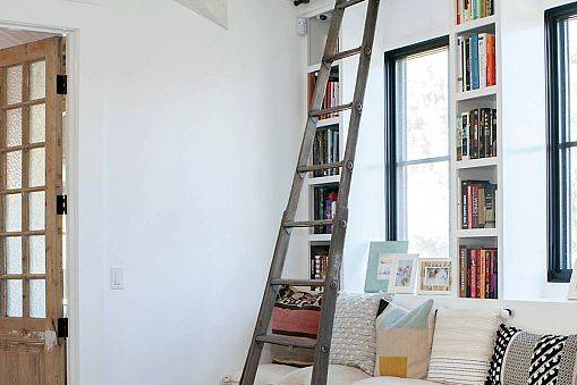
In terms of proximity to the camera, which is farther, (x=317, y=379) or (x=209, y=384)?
(x=209, y=384)

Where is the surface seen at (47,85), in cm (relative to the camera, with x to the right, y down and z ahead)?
(-122, -54, 498)

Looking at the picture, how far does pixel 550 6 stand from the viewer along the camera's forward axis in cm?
459

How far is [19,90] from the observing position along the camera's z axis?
5.14 meters

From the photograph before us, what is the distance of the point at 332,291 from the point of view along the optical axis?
4.43m

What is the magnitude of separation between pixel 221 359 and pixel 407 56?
204 centimetres

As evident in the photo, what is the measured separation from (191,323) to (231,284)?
334 mm

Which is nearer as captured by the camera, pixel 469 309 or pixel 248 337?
pixel 469 309

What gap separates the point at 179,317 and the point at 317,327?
0.81 meters

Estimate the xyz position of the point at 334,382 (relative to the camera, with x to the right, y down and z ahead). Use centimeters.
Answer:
(23, 92, 460)

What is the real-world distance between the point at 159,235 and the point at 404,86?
1.70 m

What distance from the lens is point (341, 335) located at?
4.92 metres

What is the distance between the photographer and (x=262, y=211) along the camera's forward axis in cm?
554

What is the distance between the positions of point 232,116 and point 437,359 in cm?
190

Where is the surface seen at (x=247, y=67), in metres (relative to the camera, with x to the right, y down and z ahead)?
(-0.23, -0.71, 5.54)

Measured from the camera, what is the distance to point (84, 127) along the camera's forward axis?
4878mm

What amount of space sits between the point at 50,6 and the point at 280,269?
1.73 metres

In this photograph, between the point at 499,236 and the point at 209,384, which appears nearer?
the point at 499,236

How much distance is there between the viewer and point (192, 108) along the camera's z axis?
5.30 metres

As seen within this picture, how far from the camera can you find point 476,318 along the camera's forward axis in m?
4.36

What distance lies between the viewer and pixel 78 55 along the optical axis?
490 centimetres
